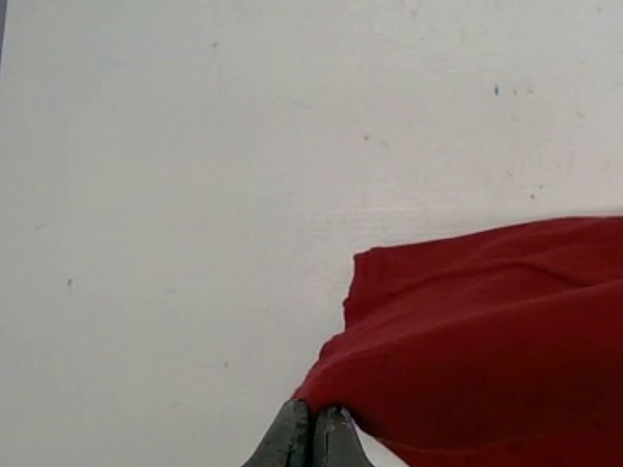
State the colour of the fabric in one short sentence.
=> The fabric is dark red.
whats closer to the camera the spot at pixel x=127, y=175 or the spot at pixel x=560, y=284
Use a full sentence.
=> Looking at the spot at pixel x=127, y=175 and the spot at pixel x=560, y=284, what sits nearer the lens is the spot at pixel x=560, y=284.
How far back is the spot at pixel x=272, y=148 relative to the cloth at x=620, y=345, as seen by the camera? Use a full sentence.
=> Measured from the camera, the spot at pixel x=272, y=148 sits behind the cloth at x=620, y=345 by 183 mm.
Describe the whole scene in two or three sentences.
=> A dark gripper at the bottom of the view is holding the edge of a piece of red fabric. The fabric stretches across the lower right over a pale, mostly bare surface. The surface has a few small specks and marks on it.
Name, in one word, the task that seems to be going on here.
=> Folding
